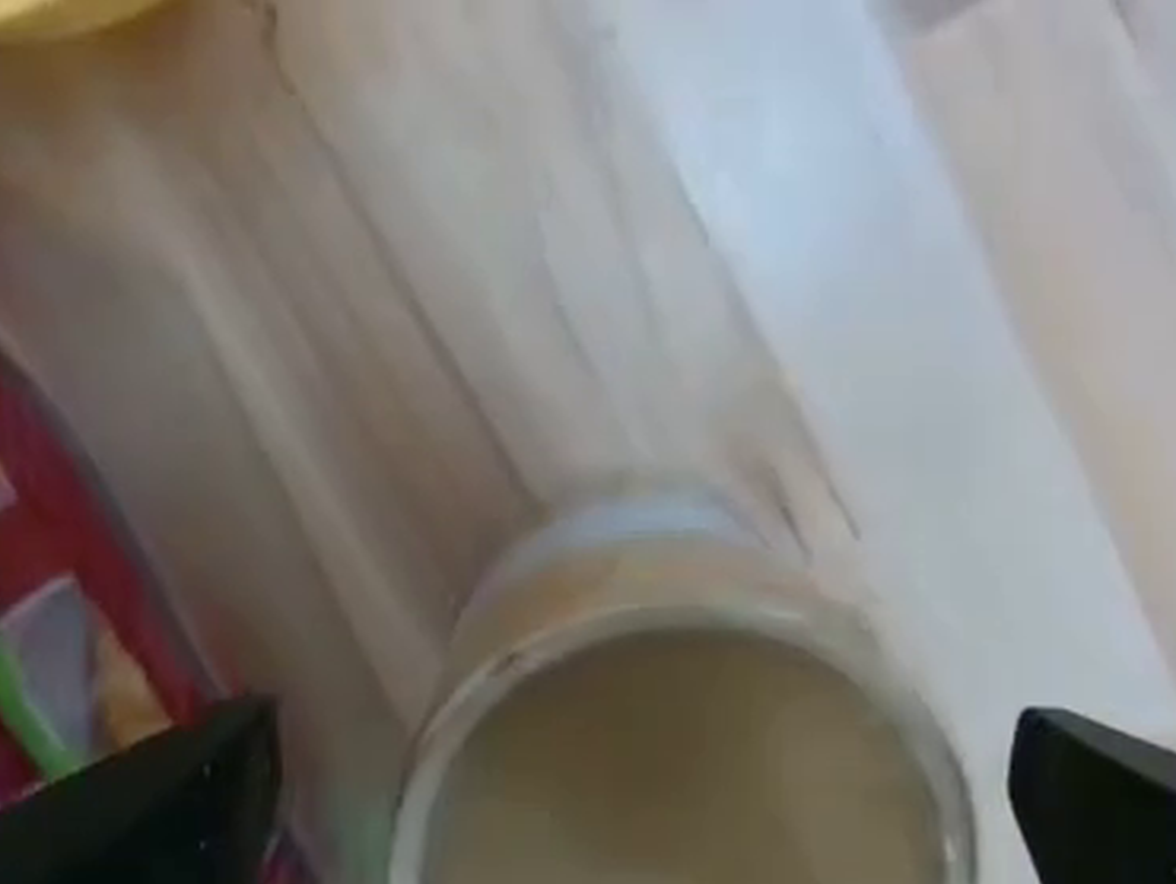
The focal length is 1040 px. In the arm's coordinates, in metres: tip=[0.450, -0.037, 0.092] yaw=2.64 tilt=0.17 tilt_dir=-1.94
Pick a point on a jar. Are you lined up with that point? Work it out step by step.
Jar: at (675, 828)
Going straight down, the gripper lands at: (657, 746)
Error right in the picture ≈ 0.002 m
Error up in the picture ≈ -0.005 m
Picture right, in the arm's axes = (cos(yaw), sin(yaw)) = (cos(2.64), sin(2.64)) = (-0.877, 0.481)
Picture up, in the arm's axes = (-sin(yaw), cos(yaw)) = (-0.481, -0.877)
Move = error right × picture right + error up × picture up = 0.002 × (-0.877, 0.481) + (-0.005) × (-0.481, -0.877) = (0.001, 0.005) m
New position = tip + move = (0.450, -0.037) + (0.001, 0.005) = (0.451, -0.032) m
Distance to move = √(0.001² + 0.005²) = 0.005 m
Lined up (within 0.02 m)? 0.005 < 0.02, so yes
